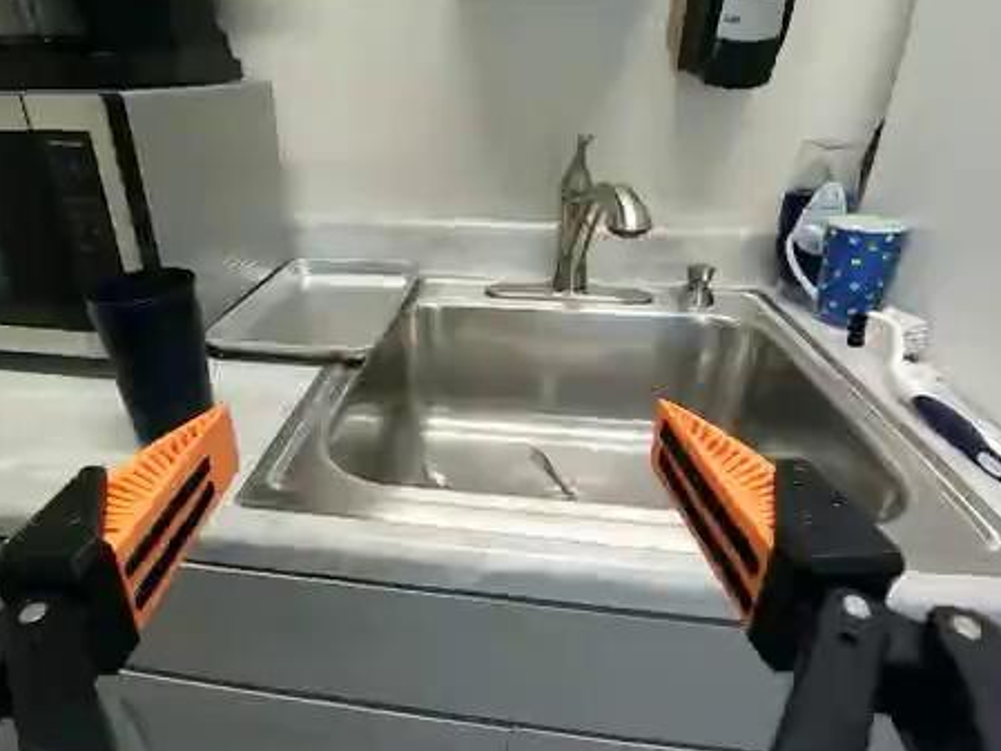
**Between the black cup and the image centre, which has the smaller pixel x-coordinate, the object or the centre?**
The object

**Swinging the camera right or left: which one points it more at the black cup?**
Left

